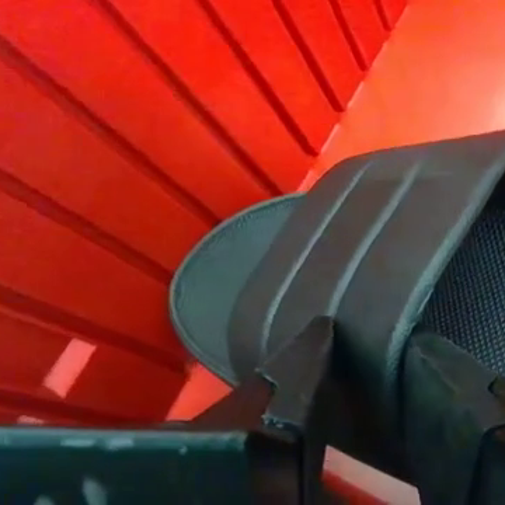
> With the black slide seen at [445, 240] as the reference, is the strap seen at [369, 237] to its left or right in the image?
left
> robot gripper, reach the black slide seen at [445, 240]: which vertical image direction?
up
